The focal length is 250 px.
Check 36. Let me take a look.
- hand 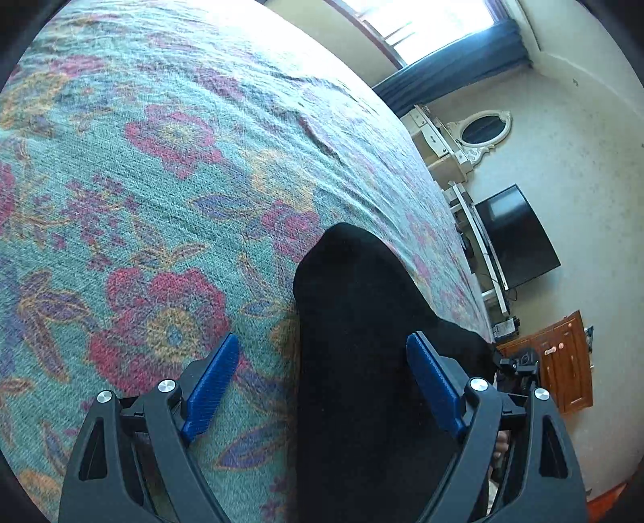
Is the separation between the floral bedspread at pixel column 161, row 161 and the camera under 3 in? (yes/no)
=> no
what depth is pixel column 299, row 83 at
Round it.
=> About 15 in.
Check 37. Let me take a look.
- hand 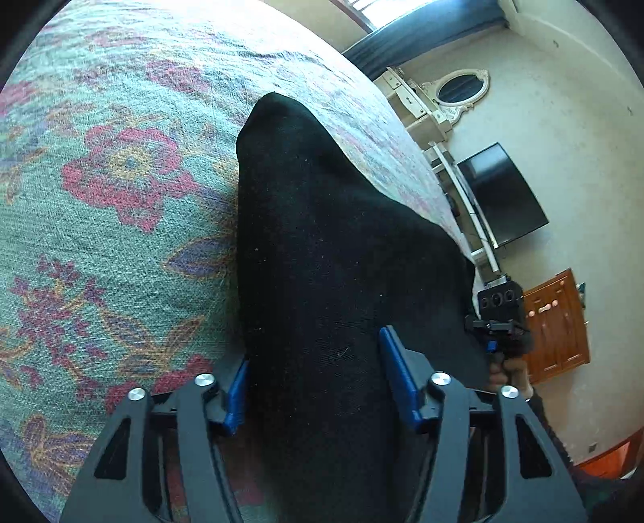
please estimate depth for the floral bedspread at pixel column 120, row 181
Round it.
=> That's 4 in.
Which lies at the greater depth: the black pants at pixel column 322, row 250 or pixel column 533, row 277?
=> It would be pixel column 533, row 277.
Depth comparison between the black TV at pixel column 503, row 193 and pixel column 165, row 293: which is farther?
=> The black TV at pixel column 503, row 193 is the more distant one.
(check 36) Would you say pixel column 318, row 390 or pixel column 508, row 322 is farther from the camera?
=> My answer is pixel column 508, row 322.
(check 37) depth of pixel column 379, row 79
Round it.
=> About 91 in from the camera.
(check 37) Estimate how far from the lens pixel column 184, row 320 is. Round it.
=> Depth: 4 in.
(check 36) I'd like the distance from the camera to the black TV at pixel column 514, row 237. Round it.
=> I'd say 60 in.
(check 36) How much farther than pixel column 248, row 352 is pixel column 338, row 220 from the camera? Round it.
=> About 5 in further away.
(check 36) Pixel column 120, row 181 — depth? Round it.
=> Pixel column 120, row 181 sits about 4 in away.
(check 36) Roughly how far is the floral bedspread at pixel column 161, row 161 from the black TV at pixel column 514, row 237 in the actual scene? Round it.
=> About 86 in.
